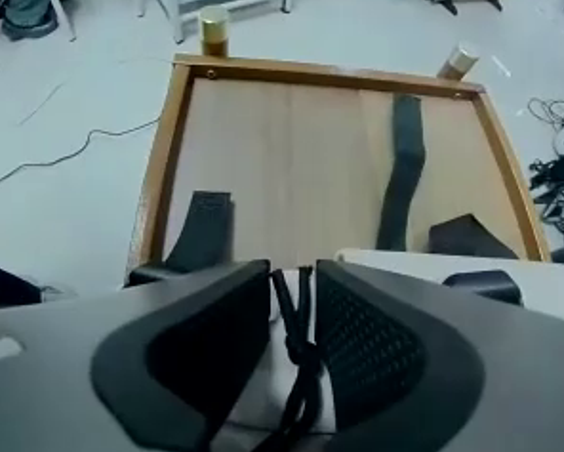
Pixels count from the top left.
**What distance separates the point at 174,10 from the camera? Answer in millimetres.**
857

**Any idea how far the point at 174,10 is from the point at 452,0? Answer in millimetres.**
1820

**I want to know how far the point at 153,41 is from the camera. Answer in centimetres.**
97.6

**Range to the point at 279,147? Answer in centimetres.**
19.9

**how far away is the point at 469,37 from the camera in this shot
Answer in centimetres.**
130.7

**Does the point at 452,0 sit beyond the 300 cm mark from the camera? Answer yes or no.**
no

